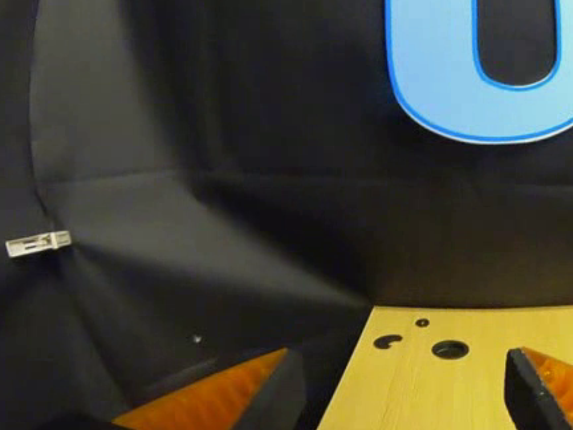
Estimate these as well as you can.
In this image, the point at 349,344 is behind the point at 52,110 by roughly 16.8 cm.
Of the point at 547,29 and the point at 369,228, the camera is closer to the point at 547,29.
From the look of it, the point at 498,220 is 54.3 cm from the camera.
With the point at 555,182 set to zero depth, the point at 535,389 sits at -37.8 cm.
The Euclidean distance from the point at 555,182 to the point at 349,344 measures 47.2 cm.
